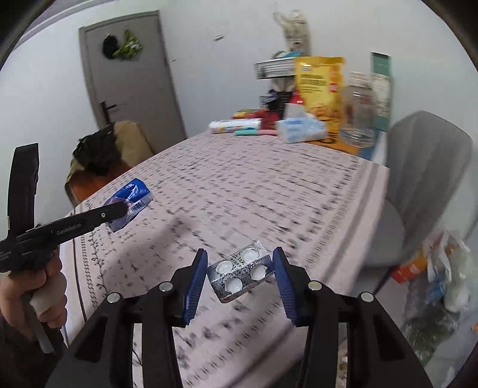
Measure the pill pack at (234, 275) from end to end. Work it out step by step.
True span ≈ 4.4 cm
Opposite edges: (212, 287), (270, 256)
Span in the image = √((270 - 212)² + (287 - 256)²) = 66 px
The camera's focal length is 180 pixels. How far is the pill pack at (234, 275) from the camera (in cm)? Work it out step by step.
Depth = focal length · true span / span in the image = 180 · 4.4 / 66 = 12.0 cm
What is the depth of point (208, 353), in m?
0.14
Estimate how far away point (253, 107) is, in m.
1.13
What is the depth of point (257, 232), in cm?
26.3
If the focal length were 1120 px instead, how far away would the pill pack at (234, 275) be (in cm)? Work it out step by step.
Depth = focal length · true span / span in the image = 1120 · 4.4 / 66 = 74.7 cm
